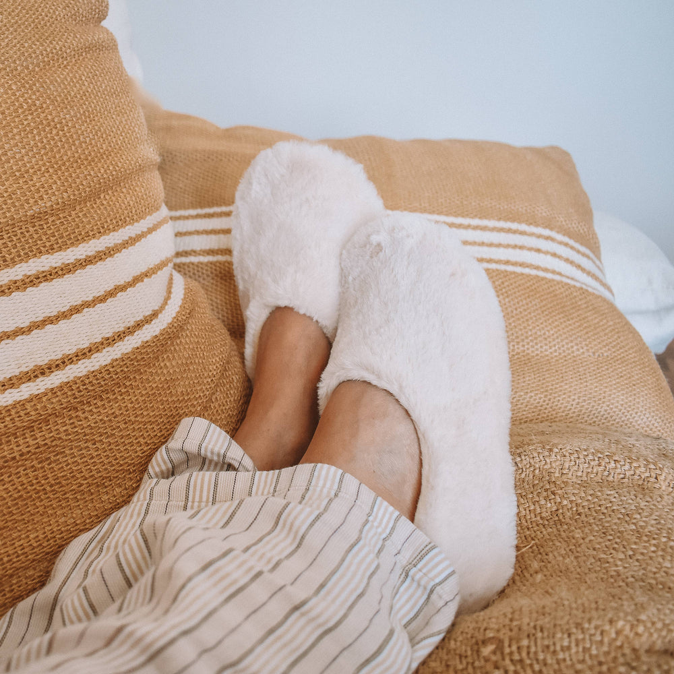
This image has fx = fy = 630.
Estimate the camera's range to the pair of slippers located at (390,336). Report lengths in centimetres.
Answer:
35.0 centimetres.
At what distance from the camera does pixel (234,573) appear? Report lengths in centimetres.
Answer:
22.7 centimetres.
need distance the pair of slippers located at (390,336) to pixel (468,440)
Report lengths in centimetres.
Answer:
7.1 centimetres.
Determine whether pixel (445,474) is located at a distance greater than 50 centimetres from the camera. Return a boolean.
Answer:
False
